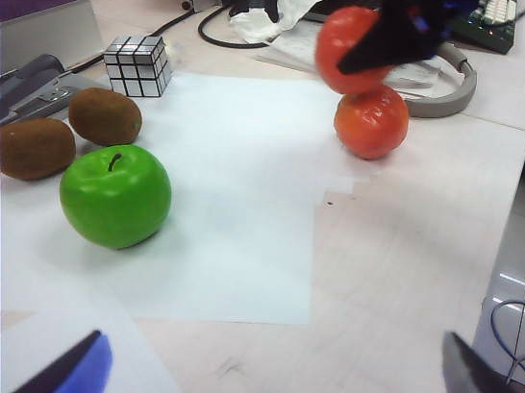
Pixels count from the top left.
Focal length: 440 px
Input: If the gripper moves 340 millimeters in the direction it points, is it still short of the apple at <115, 195>, or not?
Output: No.
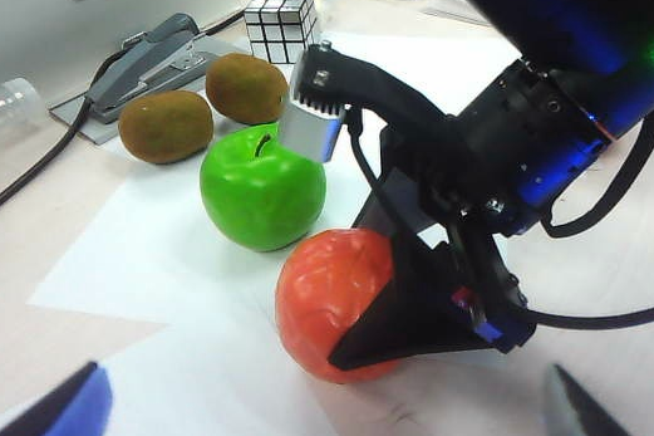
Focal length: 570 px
Input: If the gripper moves 310 millimeters in the direction it points, is it still short of the apple at <261, 189>, or not?
Output: No.
